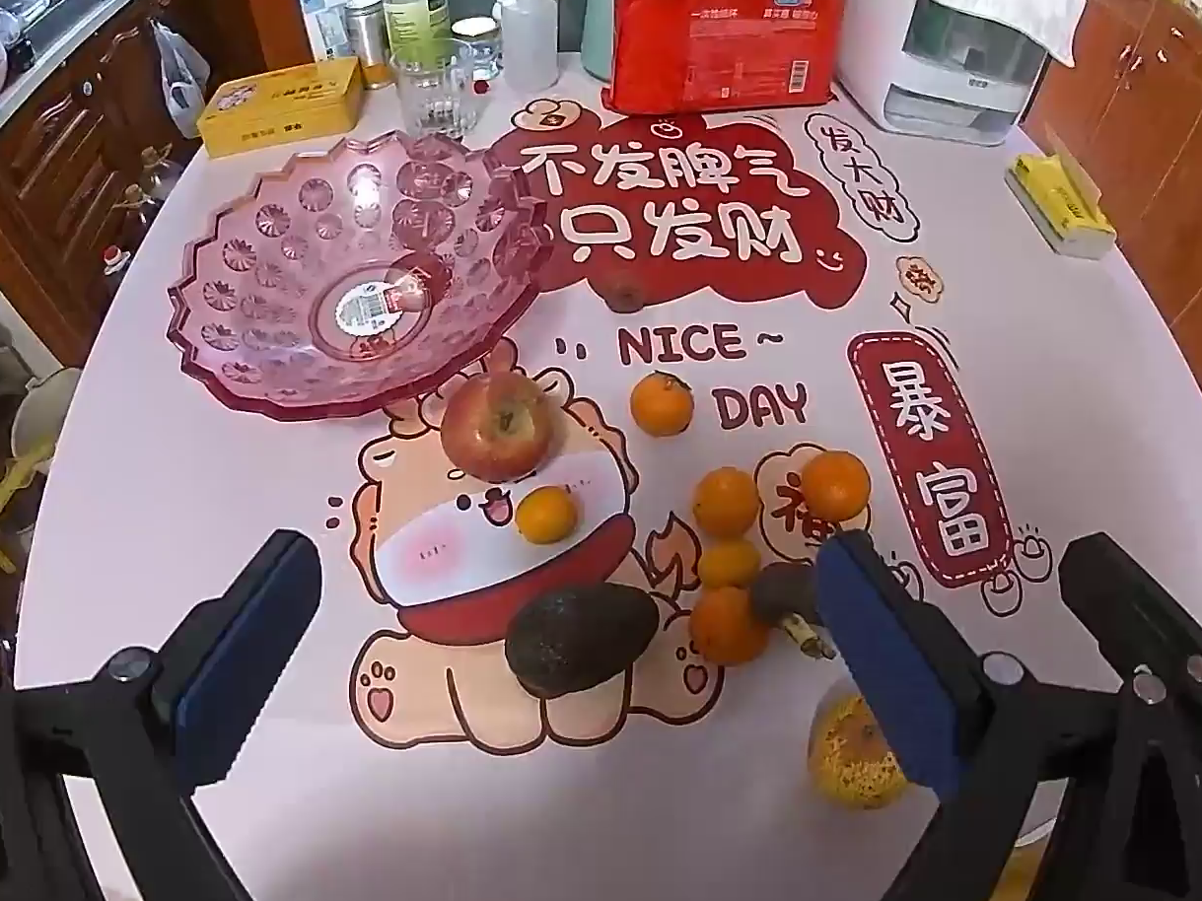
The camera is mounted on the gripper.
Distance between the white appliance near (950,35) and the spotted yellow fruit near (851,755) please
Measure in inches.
approximately 27.3 inches
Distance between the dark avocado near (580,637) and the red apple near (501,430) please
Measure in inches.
approximately 4.8 inches
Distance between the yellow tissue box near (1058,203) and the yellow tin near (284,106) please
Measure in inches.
approximately 34.2 inches
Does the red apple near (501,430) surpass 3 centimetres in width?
yes
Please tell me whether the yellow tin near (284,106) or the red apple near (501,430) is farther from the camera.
the yellow tin
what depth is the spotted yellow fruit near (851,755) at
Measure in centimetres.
approximately 22.9 centimetres
